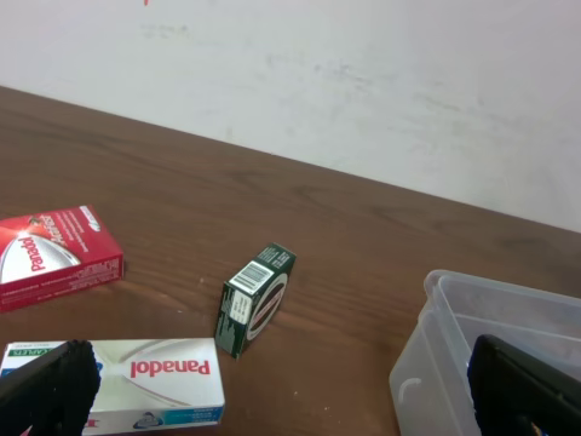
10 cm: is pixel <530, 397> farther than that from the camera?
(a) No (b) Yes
(a)
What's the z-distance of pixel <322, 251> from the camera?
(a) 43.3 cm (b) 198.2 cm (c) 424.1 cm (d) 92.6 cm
(a)
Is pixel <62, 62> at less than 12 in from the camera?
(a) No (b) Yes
(a)
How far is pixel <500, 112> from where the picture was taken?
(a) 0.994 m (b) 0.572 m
(b)
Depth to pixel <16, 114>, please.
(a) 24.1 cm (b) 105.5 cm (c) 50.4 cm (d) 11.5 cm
(c)
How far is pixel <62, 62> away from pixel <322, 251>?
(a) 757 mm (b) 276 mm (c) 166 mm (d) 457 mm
(d)
